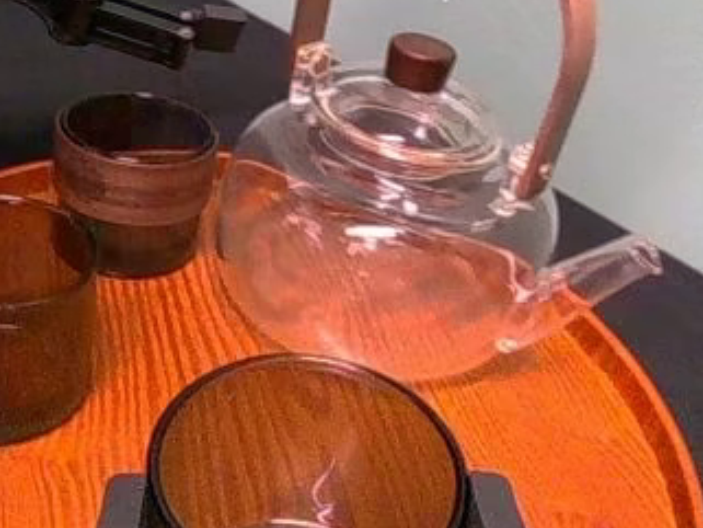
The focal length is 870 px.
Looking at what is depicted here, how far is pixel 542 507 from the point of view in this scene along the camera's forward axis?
1.030 ft

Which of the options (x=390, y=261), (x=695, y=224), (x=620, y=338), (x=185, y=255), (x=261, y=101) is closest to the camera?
(x=390, y=261)

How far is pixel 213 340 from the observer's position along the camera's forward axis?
353 mm

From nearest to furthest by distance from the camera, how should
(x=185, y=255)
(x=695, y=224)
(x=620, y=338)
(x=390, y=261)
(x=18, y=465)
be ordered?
(x=18, y=465)
(x=390, y=261)
(x=185, y=255)
(x=620, y=338)
(x=695, y=224)

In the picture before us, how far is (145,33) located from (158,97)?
55 mm

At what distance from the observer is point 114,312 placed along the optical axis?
0.354 metres

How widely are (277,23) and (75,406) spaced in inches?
19.52

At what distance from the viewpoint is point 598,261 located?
0.316m

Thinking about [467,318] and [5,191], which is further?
[5,191]

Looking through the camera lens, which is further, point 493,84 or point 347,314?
point 493,84

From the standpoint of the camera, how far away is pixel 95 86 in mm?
548

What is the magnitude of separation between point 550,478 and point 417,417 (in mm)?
156

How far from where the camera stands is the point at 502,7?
0.559 meters

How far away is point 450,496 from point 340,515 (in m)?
0.038

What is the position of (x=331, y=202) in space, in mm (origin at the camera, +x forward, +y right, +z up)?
(330, -8, 24)

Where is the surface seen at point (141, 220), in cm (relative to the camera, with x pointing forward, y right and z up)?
(35.9, -8.9, 1.9)

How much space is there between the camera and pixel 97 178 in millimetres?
348

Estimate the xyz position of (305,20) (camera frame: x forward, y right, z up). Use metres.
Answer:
(0.363, -0.020, 0.103)

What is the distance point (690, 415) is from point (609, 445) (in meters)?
0.056

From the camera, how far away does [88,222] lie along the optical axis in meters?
0.360

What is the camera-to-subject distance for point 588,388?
376 millimetres

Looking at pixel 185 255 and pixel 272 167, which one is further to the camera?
pixel 185 255

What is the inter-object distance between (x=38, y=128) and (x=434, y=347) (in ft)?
0.925
